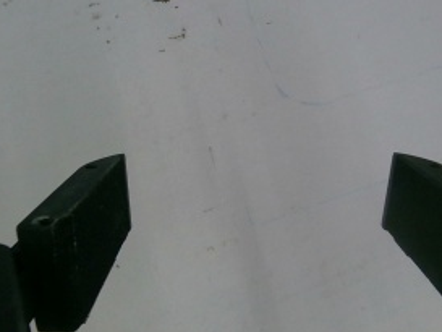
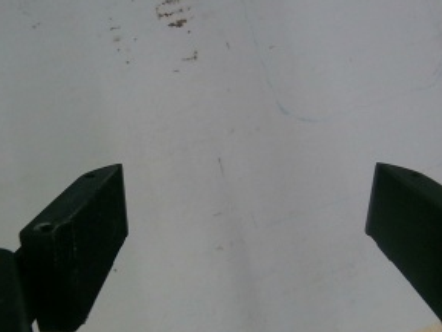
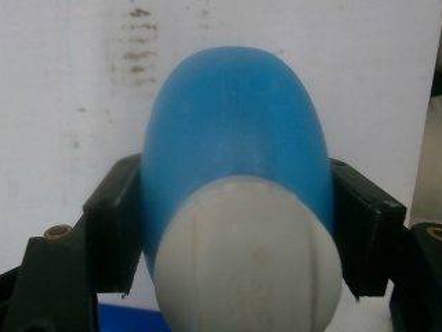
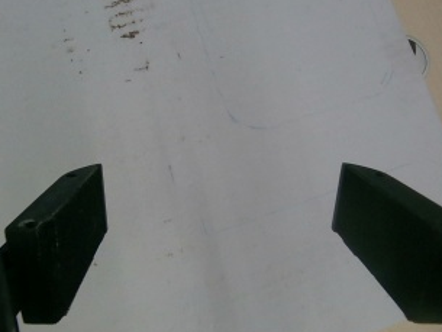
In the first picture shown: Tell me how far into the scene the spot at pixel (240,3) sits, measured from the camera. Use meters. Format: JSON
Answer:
{"answer_m": 0.276}
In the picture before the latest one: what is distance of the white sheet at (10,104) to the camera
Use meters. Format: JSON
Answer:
{"answer_m": 0.254}
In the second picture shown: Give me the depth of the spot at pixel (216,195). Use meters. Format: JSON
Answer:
{"answer_m": 0.274}
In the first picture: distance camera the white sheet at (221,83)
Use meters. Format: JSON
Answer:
{"answer_m": 0.268}
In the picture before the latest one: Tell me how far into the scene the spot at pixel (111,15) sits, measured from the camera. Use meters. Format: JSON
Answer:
{"answer_m": 0.242}
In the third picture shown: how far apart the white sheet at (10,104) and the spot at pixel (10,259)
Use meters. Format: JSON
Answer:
{"answer_m": 0.149}
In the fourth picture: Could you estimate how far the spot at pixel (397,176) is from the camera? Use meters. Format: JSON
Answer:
{"answer_m": 0.309}
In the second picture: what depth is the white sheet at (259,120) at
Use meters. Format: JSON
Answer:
{"answer_m": 0.286}
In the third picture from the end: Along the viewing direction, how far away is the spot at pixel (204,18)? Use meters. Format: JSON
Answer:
{"answer_m": 0.291}
